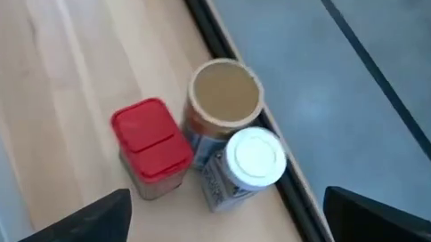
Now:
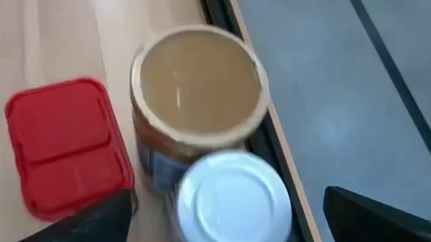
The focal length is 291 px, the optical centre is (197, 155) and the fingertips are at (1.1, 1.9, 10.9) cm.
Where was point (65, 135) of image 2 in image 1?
[149, 134]
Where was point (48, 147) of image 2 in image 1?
[141, 142]
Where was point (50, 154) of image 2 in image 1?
[143, 146]
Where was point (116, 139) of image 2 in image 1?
[178, 133]
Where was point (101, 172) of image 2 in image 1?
[173, 152]
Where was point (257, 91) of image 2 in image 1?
[257, 94]
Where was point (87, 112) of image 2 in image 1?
[159, 119]
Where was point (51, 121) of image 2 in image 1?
[140, 126]
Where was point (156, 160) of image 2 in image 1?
[202, 141]
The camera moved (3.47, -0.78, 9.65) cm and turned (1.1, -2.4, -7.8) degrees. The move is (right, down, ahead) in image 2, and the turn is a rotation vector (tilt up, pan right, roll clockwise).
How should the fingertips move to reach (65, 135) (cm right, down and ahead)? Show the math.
Same point in image 1: (149, 134)
Lens distortion: small
With the camera's turn undone = (149, 134) rotated by (-1.1, 2.4, 7.8) degrees = (164, 134)
Disparity in x = 164 - 65 = 99 px
Pixels from centre = 164 - 197 = -33 px
Depth = (focal length · move right - pixels from centre · move ahead) / disparity = (291 · 3.47 - (-33) · 9.65) / 99 = (1009.77 - (-318.45)) / 99 = 1328.22 / 99 = 13.4 cm
Right of the camera = (x - centre x) · depth / focal length = (65 - 197) · 13.4 / 291 = -6.1 cm
Down from the camera = (y - centre y) · depth / focal length = (135 - 155) · 13.4 / 291 = -0.9 cm
Offset = (right, down, depth) - fingertips = (-6.1, -0.9, 13.4) - (1.1, 1.9, 10.9) = (-7.2, -2.8, 2.5) cm
Is that point where the fingertips would close? no
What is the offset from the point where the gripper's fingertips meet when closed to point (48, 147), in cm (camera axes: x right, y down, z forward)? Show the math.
Same point in image 1: (141, 142)
Lens distortion: small
With the camera's turn undone = (141, 142) rotated by (-1.1, 2.4, 7.8) degrees = (155, 141)
Disparity in x = 155 - 48 = 107 px
Pixels from centre = 155 - 197 = -42 px
Depth = (focal length · move right - pixels from centre · move ahead) / disparity = (291 · 3.47 - (-42) · 9.65) / 107 = (1009.77 - (-405.3)) / 107 = 1415.07 / 107 = 13.2 cm
Right of the camera = (x - centre x) · depth / focal length = (48 - 197) · 13.2 / 291 = -6.8 cm
Down from the camera = (y - centre y) · depth / focal length = (147 - 155) · 13.2 / 291 = -0.4 cm
Offset = (right, down, depth) - fingertips = (-6.8, -0.4, 13.2) - (1.1, 1.9, 10.9) = (-7.9, -2.3, 2.3) cm
Is that point where the fingertips would close? no
